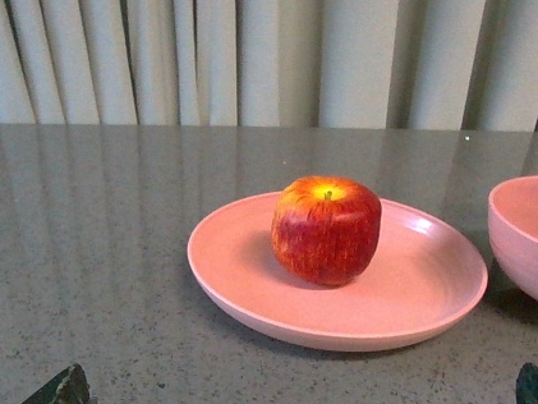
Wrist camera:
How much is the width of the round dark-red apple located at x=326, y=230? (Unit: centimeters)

approximately 6.8 cm

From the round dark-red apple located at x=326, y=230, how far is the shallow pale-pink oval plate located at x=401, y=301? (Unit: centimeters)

approximately 7.4 cm

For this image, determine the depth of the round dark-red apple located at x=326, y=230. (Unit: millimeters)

approximately 306 mm

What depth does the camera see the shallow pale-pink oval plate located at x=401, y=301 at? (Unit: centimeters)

approximately 33.2 cm

